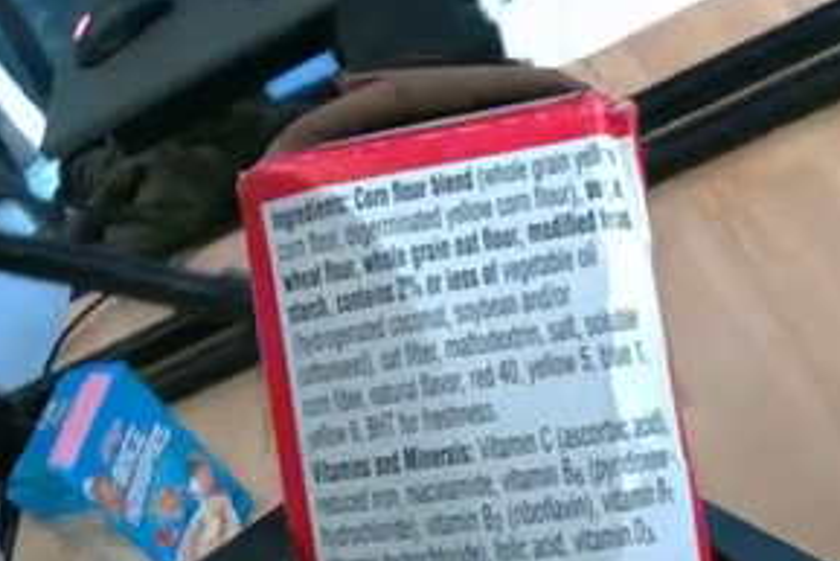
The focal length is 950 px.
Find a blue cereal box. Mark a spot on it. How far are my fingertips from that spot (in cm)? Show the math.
Where the fingertips would meet: pixel (506, 536), depth ≈ 10.9 cm
Blue cereal box: pixel (114, 469), depth ≈ 43.9 cm
Forward = object depth - fingertip depth = 43.9 - 10.9 = 33.0 cm
Right of the fingertips ≈ -15.0 cm
Down from the fingertips ≈ 2.5 cm
Straight-line distance = √(forward² + right² + down²) = √(33.0² + (-15.0)² + 2.5²) = 36.3 cm
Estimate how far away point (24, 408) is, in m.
0.655
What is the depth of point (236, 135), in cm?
93.1
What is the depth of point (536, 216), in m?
0.084
